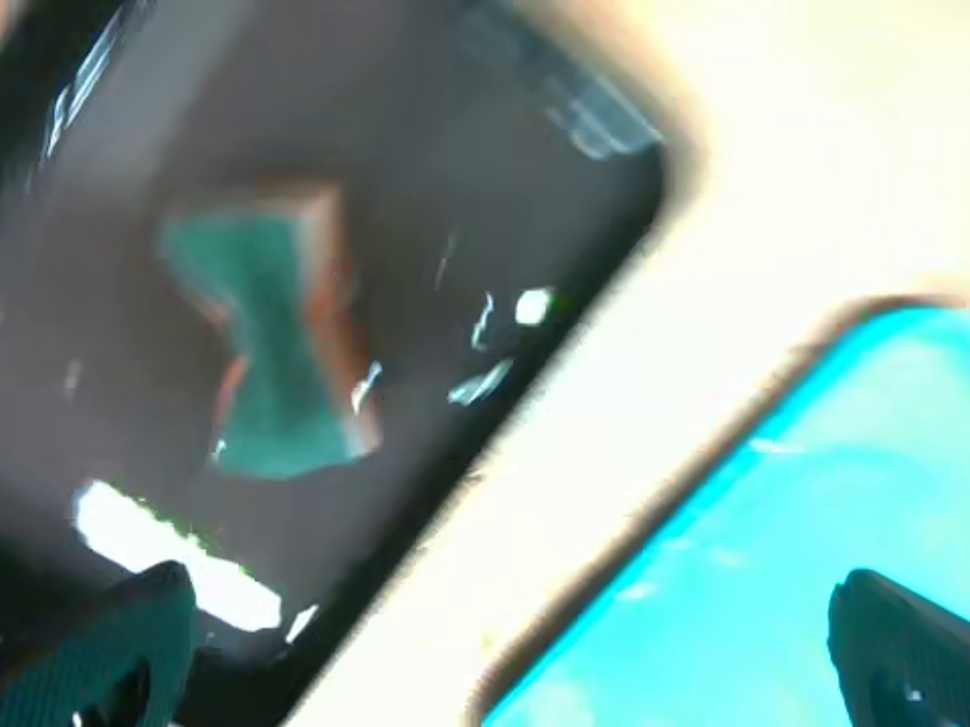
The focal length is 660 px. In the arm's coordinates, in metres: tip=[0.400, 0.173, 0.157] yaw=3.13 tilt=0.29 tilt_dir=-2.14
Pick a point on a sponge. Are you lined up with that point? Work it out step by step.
Sponge: at (255, 261)
Going straight down, the gripper lands at: (446, 364)
Error right in the picture: about -0.064 m
Error up in the picture: about 0.040 m
Picture right, in the arm's axes = (cos(yaw), sin(yaw)) = (cos(3.13), sin(3.13)) = (-1.000, 0.012)
Picture up, in the arm's axes = (-sin(yaw), cos(yaw)) = (-0.012, -1.000)
Move = error right * picture right + error up * picture up = -0.064 * (-1.000, 0.012) + 0.040 * (-0.012, -1.000) = (0.064, -0.041) m
Goal = tip + move = (0.400, 0.173) + (0.064, -0.041) = (0.464, 0.132) m
Length of the move = sqrt(0.064^2 + (-0.041)^2) = 0.076 m
Lined up (within 0.02 m)? 0.076 >= 0.02, so no
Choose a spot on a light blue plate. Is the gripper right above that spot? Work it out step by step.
Light blue plate: at (932, 471)
Going straight down, the gripper lands at: (446, 364)
Error right in the picture: about 0.222 m
Error up in the picture: about -0.054 m
Picture right, in the arm's axes = (cos(yaw), sin(yaw)) = (cos(3.13), sin(3.13)) = (-1.000, 0.012)
Picture up, in the arm's axes = (-sin(yaw), cos(yaw)) = (-0.012, -1.000)
Move = error right * picture right + error up * picture up = 0.222 * (-1.000, 0.012) + (-0.054) * (-0.012, -1.000) = (-0.221, 0.057) m
Goal = tip + move = (0.400, 0.173) + (-0.221, 0.057) = (0.179, 0.230) m
Length of the move = sqrt((-0.221)^2 + 0.057^2) = 0.228 m
Lined up (within 0.02 m)? 0.228 >= 0.02, so no
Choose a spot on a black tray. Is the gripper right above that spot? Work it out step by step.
Black tray: at (182, 99)
Going straight down, the gripper lands at: (446, 364)
Error right in the picture: about -0.087 m
Error up in the picture: about 0.093 m
Picture right, in the arm's axes = (cos(yaw), sin(yaw)) = (cos(3.13), sin(3.13)) = (-1.000, 0.012)
Picture up, in the arm's axes = (-sin(yaw), cos(yaw)) = (-0.012, -1.000)
Move = error right * picture right + error up * picture up = -0.087 * (-1.000, 0.012) + 0.093 * (-0.012, -1.000) = (0.086, -0.094) m
Goal = tip + move = (0.400, 0.173) + (0.086, -0.094) = (0.486, 0.079) m
Length of the move = sqrt(0.086^2 + (-0.094)^2) = 0.127 m
Lined up (within 0.02 m)? 0.127 >= 0.02, so no
